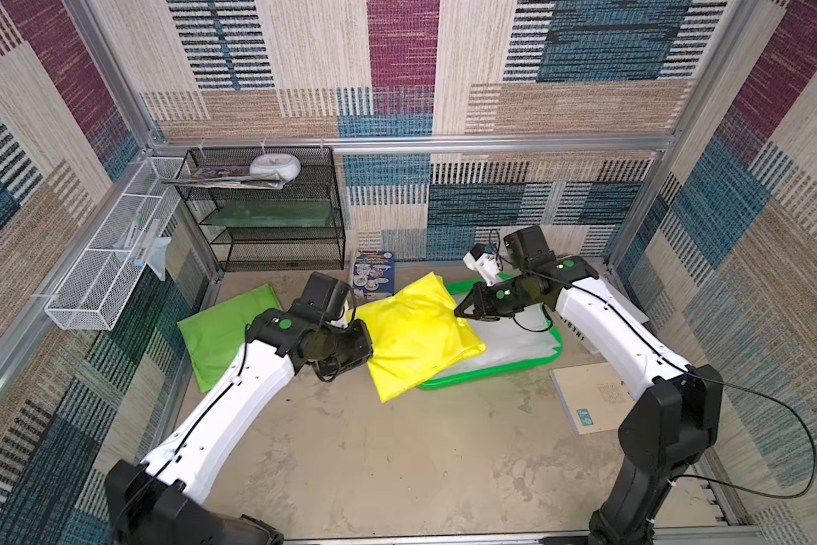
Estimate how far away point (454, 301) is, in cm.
84.2
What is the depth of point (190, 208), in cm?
108.2
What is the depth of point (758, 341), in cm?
77.2
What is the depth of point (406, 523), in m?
0.796
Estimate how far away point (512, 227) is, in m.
1.188
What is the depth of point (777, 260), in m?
0.724
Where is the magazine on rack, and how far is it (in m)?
(215, 176), 0.939 m
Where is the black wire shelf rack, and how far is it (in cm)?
(266, 208), 108.0 cm
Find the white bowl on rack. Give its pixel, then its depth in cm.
(285, 166), 90.1 cm
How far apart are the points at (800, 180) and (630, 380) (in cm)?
50.0
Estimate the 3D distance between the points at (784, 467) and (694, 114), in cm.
71.4
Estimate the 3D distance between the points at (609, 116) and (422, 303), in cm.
60.3
